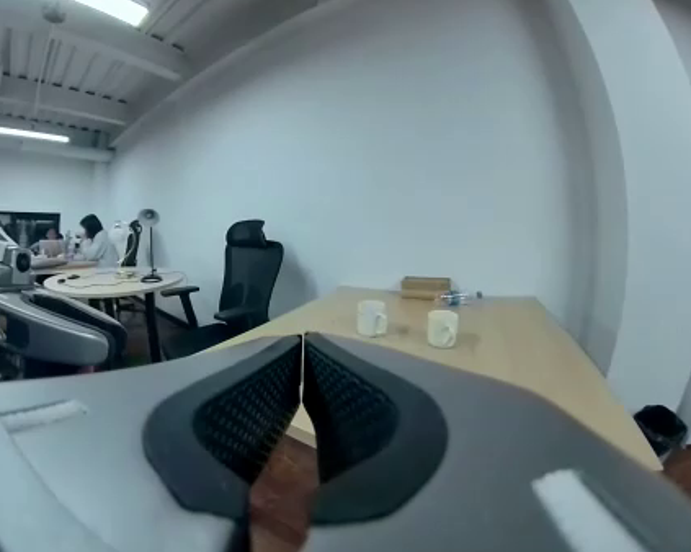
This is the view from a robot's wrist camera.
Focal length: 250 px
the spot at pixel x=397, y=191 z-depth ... 1.2 metres
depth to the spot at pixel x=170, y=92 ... 1.7 metres
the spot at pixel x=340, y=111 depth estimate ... 1.2 metres
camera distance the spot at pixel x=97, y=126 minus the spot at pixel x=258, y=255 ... 1.1 metres
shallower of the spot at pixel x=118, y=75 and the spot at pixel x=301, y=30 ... The spot at pixel x=301, y=30
